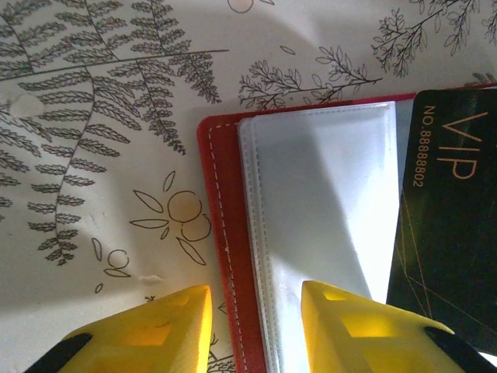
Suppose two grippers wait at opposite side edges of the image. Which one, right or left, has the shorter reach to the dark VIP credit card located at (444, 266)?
right

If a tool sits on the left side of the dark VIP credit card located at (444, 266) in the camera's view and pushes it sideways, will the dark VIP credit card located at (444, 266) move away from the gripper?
yes

